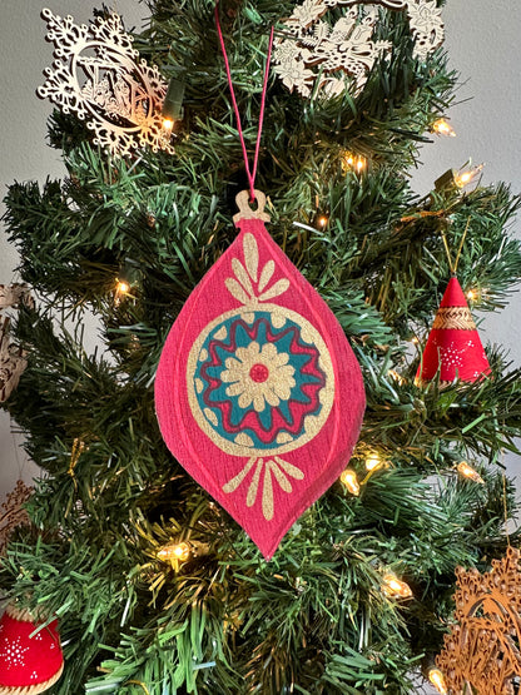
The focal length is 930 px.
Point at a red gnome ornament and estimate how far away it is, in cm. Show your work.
Position in the image: (453, 342)
Endpoints: (451, 382), (456, 278)
Span in pixels = √((456 - 451)² + (382 - 278)²) = 104 px
Real span ≈ 4.8 cm
Distance = focal length · real span / span in pixels = 930 · 4.8 / 104 = 42.9 cm
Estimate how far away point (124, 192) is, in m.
0.385
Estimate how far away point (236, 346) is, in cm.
36.6
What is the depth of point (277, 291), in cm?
36.7
